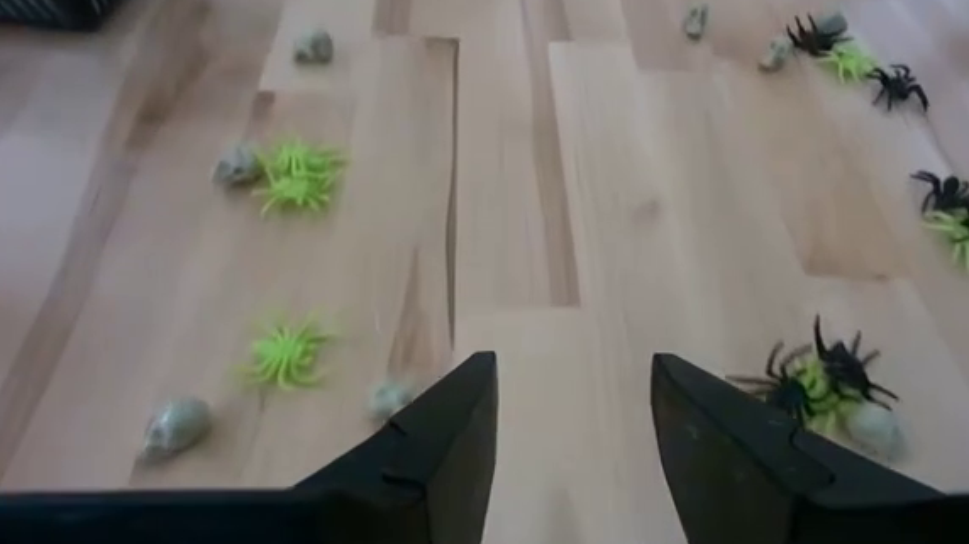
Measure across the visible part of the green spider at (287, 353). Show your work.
Physical size ≈ 2.1 cm
Edges: (252, 347), (315, 358)
Size in the image = √((315 − 252)² + (358 − 347)²) = 64 px
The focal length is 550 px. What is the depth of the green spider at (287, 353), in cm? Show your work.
Depth = focal length × physical size ÷ size in the image = 550 × 2.1 ÷ 64 = 18.0 cm
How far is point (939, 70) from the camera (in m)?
0.290
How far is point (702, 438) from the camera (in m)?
0.082
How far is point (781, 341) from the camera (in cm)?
18.9
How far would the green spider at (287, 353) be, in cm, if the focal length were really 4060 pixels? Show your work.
Depth = focal length × physical size ÷ size in the image = 4060 × 2.1 ÷ 64 = 133.2 cm
